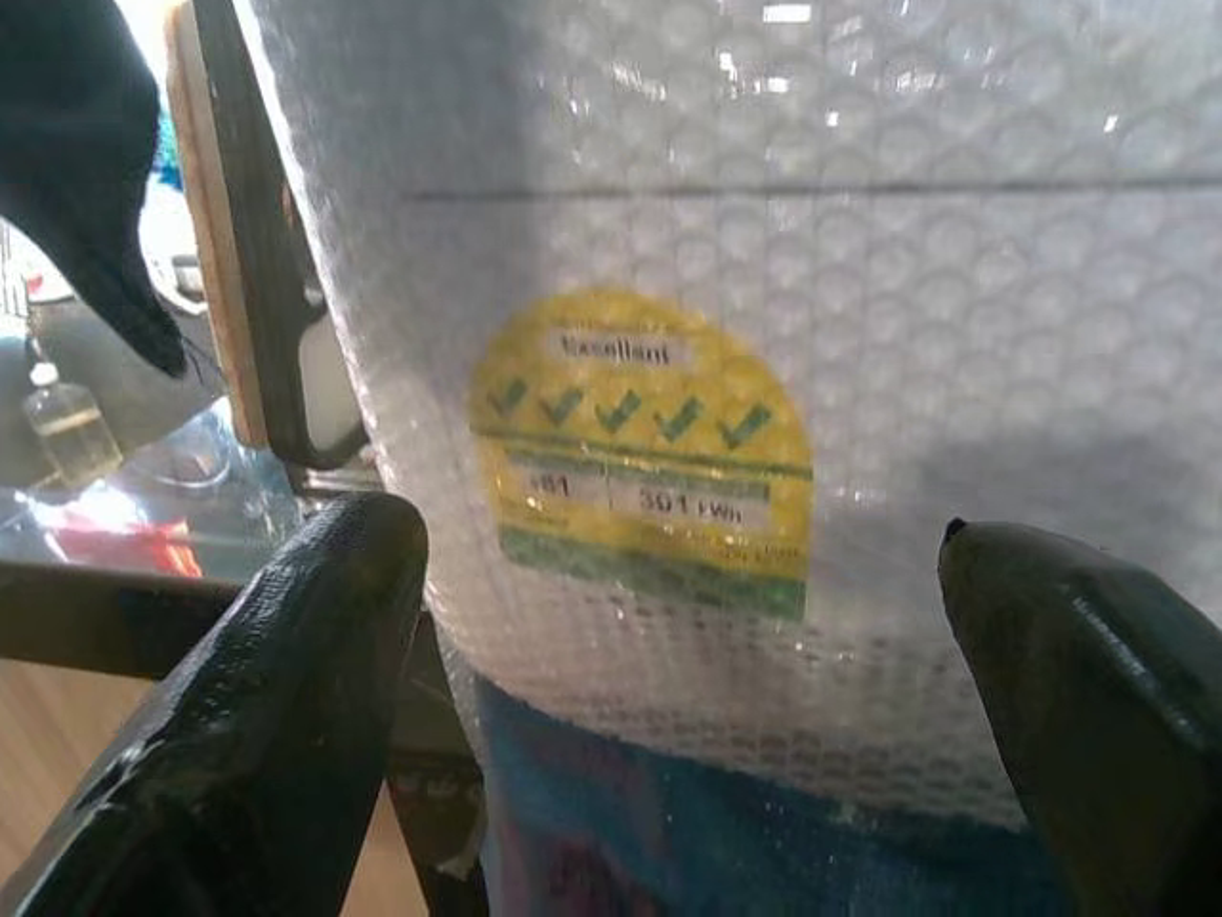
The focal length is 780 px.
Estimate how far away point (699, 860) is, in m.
0.255
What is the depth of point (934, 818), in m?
0.211
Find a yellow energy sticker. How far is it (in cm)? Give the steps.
Pixel: (642, 447)
Edge pixels: (471, 410), (813, 472)
Apparent span = sqrt((813 - 471)^2 + (472 - 410)^2) = 348 px
True span: about 7.6 cm
Depth = focal length * true span / apparent span = 780 * 7.6 / 348 = 17.0 cm
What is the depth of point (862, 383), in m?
0.141
